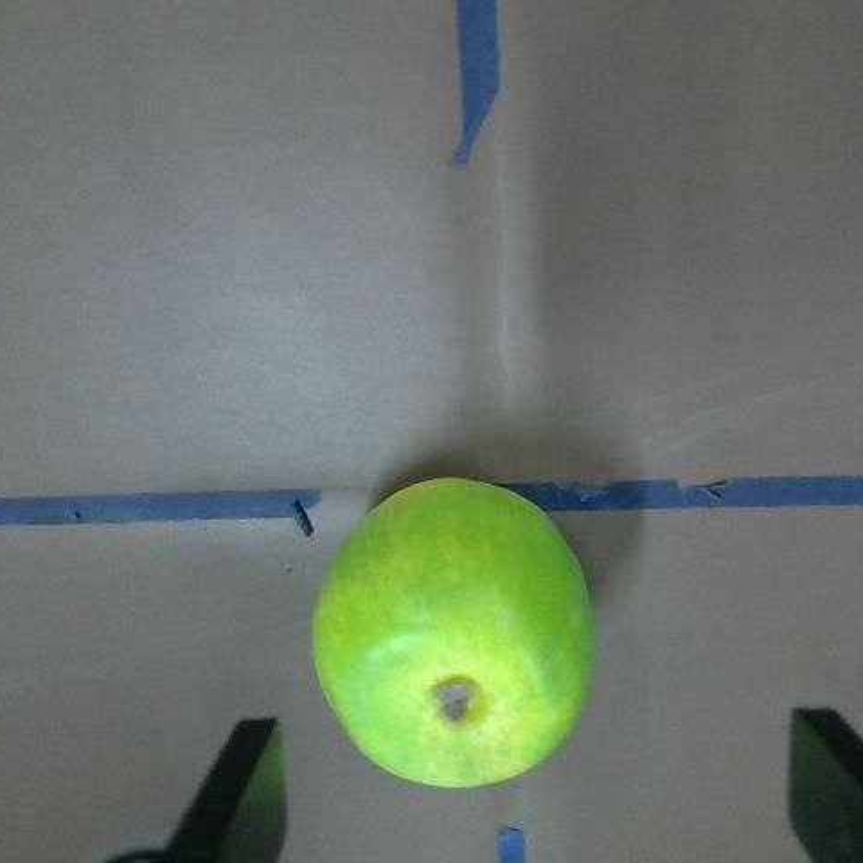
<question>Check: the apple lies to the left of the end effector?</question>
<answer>yes</answer>
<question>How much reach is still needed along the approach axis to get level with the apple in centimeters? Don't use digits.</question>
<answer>four centimetres</answer>
